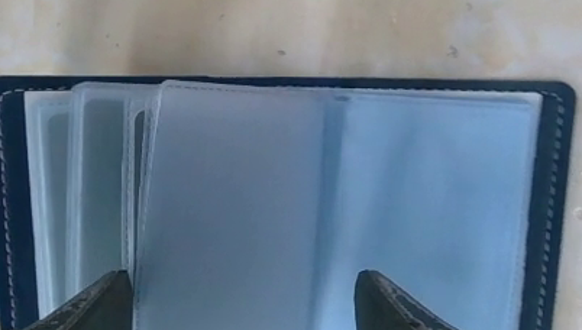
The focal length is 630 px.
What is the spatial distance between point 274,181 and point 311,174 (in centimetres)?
1.2

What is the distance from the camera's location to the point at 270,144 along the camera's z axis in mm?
161

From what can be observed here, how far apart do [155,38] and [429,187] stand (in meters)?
0.094

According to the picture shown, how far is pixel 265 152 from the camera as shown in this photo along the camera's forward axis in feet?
0.527

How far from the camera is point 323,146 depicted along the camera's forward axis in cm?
17.4

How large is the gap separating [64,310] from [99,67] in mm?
110

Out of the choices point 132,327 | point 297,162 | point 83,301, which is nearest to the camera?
point 83,301

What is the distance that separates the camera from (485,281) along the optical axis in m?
0.170

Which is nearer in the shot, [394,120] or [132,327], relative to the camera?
[132,327]

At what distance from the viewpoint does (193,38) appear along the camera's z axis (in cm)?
19.1

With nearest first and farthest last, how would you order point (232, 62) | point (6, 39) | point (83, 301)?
point (83, 301) < point (232, 62) < point (6, 39)

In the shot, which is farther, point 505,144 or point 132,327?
point 505,144

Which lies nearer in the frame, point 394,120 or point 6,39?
point 394,120

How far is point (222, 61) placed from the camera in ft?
0.621

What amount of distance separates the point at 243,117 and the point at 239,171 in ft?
0.044

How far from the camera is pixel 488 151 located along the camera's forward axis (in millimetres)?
167

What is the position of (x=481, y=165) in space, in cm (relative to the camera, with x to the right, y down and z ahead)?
(5.0, 0.0, 16.8)

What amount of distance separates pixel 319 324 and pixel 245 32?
0.290 feet

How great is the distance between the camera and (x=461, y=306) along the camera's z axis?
0.565ft

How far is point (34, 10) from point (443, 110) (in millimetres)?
135

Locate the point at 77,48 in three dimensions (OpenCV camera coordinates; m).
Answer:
(-0.070, -0.038, 0.202)

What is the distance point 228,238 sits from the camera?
158mm

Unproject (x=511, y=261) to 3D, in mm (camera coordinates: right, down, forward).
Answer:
(59, 26, 169)
